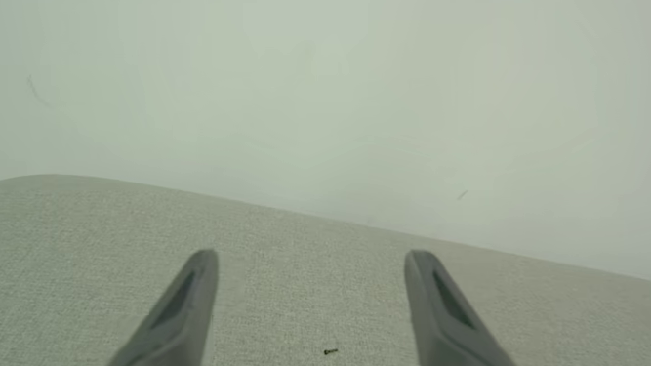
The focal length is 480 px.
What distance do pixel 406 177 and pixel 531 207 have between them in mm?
193

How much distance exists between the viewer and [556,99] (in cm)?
63.5

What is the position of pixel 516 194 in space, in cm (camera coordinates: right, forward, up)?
(26.8, 68.4, -1.7)

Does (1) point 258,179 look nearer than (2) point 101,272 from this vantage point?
No

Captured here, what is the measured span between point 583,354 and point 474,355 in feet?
1.103

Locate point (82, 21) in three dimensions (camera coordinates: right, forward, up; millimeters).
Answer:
(-281, 548, 187)

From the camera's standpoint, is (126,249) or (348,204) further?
(348,204)

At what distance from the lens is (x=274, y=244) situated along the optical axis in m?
0.396

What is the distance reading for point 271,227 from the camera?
424mm

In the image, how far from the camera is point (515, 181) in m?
0.676

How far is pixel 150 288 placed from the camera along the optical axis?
0.307 m

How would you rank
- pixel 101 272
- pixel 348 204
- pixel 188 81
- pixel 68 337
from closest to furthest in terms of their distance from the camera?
pixel 68 337 → pixel 101 272 → pixel 188 81 → pixel 348 204

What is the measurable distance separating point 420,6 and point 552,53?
18.1 centimetres

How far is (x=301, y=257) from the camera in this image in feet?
1.269

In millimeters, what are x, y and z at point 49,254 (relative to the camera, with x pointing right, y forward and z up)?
(-195, 323, -50)

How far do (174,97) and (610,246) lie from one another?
667 millimetres

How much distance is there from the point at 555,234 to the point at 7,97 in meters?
0.768

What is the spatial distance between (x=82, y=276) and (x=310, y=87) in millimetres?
372

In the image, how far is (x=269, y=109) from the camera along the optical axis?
605 millimetres

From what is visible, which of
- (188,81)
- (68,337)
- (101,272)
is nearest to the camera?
(68,337)

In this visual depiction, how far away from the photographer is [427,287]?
90mm

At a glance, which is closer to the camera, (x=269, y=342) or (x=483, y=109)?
(x=269, y=342)

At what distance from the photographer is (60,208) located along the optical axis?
1.263ft
